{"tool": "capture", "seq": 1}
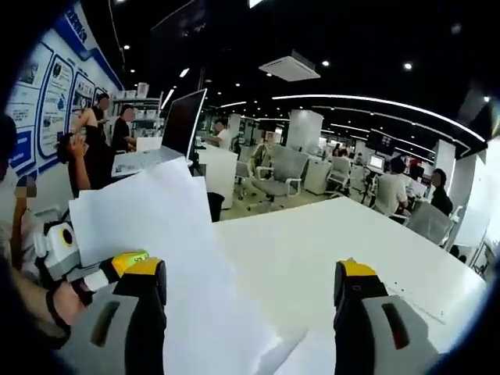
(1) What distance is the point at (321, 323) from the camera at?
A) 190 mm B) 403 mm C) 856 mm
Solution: A
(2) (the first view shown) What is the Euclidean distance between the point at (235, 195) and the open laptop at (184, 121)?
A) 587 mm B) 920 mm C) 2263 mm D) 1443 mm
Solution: C
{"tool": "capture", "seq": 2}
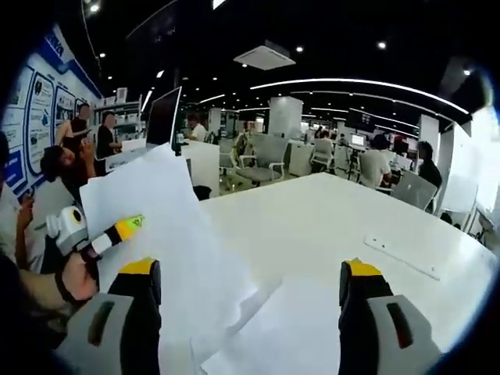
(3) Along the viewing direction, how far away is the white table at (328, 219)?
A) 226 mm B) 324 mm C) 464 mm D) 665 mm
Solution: C
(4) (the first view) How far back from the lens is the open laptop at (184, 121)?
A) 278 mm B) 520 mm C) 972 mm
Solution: B
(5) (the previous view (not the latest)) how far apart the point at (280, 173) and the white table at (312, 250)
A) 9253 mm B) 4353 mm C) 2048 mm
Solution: C
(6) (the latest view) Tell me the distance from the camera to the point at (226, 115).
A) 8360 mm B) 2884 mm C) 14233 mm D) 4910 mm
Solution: D
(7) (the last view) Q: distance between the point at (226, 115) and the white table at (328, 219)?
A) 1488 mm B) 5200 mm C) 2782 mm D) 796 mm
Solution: B
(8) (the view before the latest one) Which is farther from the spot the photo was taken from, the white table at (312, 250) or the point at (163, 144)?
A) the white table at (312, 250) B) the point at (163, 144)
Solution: B
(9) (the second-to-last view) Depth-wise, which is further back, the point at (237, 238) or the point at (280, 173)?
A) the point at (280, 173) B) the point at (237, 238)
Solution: A
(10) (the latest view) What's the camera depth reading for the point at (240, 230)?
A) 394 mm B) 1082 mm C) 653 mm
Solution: A
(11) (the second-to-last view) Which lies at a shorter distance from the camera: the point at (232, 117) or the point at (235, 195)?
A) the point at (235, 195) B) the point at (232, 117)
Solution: A
